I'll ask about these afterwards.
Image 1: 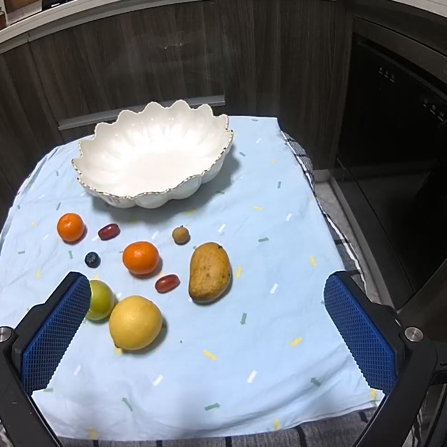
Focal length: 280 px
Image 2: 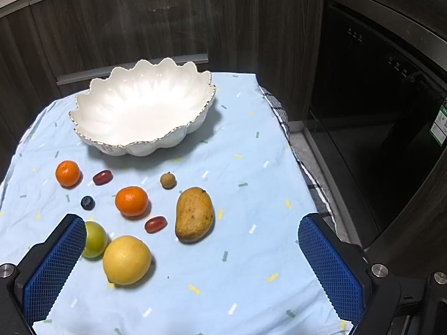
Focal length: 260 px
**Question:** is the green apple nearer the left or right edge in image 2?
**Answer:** Left

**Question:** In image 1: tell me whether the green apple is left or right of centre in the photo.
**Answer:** Left

